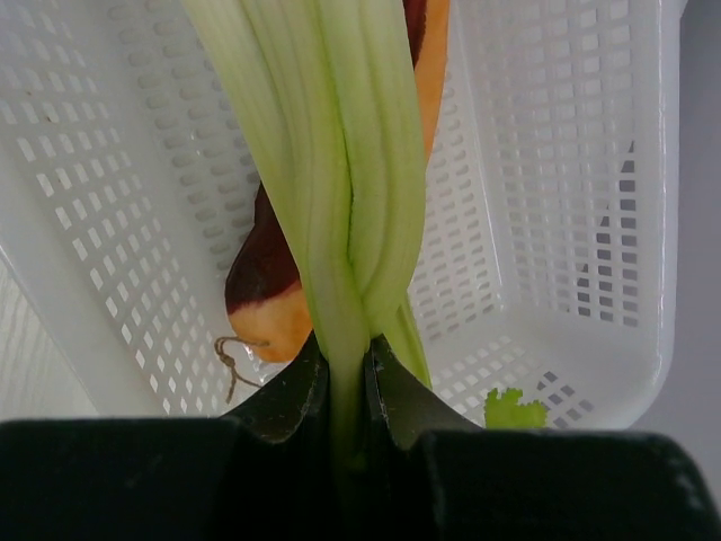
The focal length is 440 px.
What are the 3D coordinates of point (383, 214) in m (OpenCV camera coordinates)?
(0.006, -0.016, 0.120)

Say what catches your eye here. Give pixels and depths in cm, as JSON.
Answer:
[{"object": "white tray", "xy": [541, 225], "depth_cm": 28.1}, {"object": "orange wedge", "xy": [264, 293], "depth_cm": 22.2}, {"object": "green stalk", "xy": [338, 169], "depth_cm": 11.6}]

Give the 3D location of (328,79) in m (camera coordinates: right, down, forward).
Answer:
(-0.008, -0.050, 0.113)

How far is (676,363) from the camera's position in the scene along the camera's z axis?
0.326 meters

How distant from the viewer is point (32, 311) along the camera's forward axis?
209mm

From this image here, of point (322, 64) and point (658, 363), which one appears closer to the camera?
point (322, 64)

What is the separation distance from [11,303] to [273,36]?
18.5 cm

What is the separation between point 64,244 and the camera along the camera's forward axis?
0.410 feet

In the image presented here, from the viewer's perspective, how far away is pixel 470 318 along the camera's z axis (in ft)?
1.045

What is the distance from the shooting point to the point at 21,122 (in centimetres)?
12.3

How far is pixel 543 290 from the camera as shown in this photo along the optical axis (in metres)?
0.301

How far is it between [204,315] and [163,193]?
6.4 cm

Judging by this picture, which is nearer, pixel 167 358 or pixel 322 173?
pixel 322 173

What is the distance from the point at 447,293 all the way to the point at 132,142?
0.208 metres

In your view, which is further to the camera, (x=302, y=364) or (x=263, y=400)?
(x=302, y=364)

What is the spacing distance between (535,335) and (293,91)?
0.836 ft

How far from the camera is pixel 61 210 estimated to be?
0.128 m

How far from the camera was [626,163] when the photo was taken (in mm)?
224
